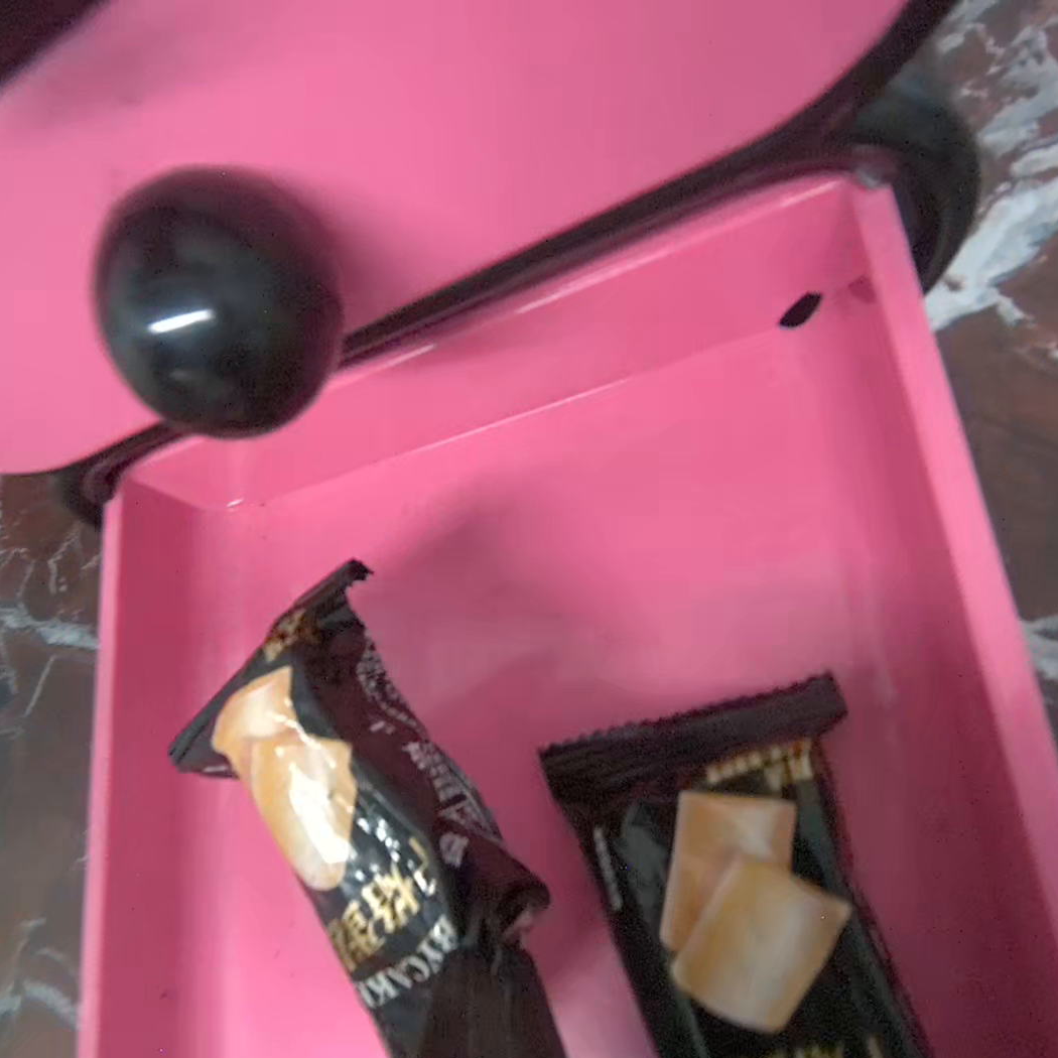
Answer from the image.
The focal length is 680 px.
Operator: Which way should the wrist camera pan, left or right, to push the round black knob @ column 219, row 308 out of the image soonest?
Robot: Right
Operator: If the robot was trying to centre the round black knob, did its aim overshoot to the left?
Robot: No
